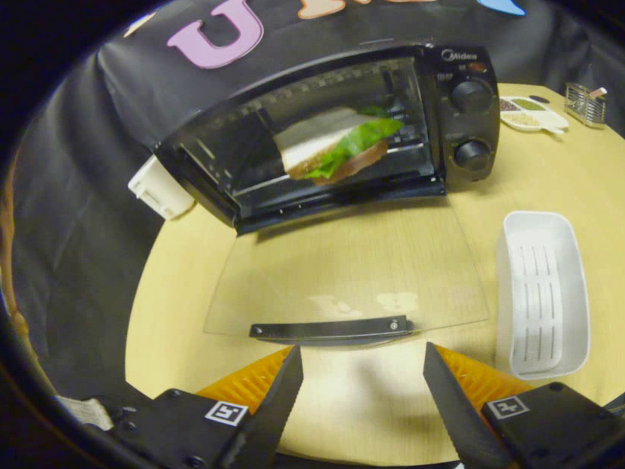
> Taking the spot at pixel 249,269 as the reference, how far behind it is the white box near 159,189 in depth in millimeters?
147
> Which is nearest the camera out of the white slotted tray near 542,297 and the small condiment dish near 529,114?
white slotted tray
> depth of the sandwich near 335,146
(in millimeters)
208
